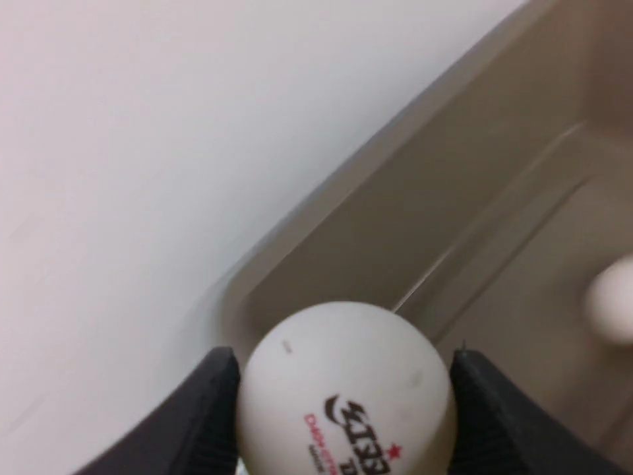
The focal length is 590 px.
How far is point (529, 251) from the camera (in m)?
0.36
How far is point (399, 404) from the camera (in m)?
0.10
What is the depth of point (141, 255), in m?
0.27
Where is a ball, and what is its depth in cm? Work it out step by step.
Pixel: (345, 406)
Endpoints: (239, 388), (451, 388)
Size in pixels = 451 - 239 = 212 px
Real size ≈ 3.7 cm
Distance from the camera = focal length × real size / size in pixels = 590 × 3.7 / 212 = 10.3 cm
